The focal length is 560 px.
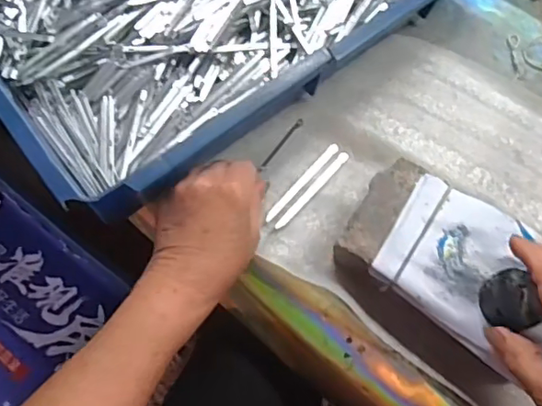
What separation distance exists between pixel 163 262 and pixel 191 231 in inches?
1.03

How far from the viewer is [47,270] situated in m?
0.677

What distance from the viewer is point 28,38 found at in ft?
1.395

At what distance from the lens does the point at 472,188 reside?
457mm

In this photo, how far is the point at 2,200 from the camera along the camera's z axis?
69.8cm

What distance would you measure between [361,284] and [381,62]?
0.198 metres

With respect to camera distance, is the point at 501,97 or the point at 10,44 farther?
the point at 501,97

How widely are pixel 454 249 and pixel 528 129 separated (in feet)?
0.501

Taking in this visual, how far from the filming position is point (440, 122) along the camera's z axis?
0.474 m

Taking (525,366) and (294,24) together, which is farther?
(294,24)

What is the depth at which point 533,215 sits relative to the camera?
454 millimetres

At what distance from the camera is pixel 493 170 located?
46.4cm

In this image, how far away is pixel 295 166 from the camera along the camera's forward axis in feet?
1.505

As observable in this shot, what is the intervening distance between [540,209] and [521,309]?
4.37 inches

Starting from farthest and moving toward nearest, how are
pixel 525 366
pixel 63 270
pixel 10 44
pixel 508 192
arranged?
1. pixel 63 270
2. pixel 508 192
3. pixel 10 44
4. pixel 525 366

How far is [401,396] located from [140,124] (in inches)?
10.93

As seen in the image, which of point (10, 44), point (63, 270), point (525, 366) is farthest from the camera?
point (63, 270)

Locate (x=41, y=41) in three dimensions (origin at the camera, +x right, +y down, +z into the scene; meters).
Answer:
(-0.183, -0.129, 0.430)

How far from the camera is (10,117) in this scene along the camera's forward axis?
0.382 meters

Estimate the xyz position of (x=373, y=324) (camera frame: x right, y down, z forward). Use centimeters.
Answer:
(7.4, 8.6, 42.1)

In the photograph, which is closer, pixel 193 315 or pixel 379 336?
pixel 193 315

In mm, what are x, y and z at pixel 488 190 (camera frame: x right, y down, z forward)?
(176, -12, 457)

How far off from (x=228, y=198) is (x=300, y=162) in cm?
10.8
